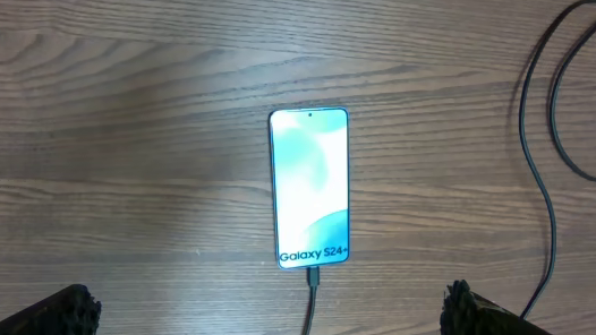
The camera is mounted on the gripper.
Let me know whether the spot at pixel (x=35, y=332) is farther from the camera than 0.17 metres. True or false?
false
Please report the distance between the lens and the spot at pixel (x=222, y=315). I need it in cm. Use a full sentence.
The depth of the spot at pixel (x=222, y=315) is 37 centimetres.
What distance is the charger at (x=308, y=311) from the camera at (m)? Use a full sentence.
The charger at (x=308, y=311) is at a depth of 0.39 metres.
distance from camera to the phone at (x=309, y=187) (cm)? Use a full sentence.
The camera is separated from the phone at (x=309, y=187) by 36 centimetres.
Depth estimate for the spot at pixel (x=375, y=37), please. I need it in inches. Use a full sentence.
Measured from the camera, the spot at pixel (x=375, y=37) is 14 inches away.
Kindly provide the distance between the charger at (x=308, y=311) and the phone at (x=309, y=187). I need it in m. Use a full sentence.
Going straight from the charger at (x=308, y=311) to the phone at (x=309, y=187) covers 0.14 metres.
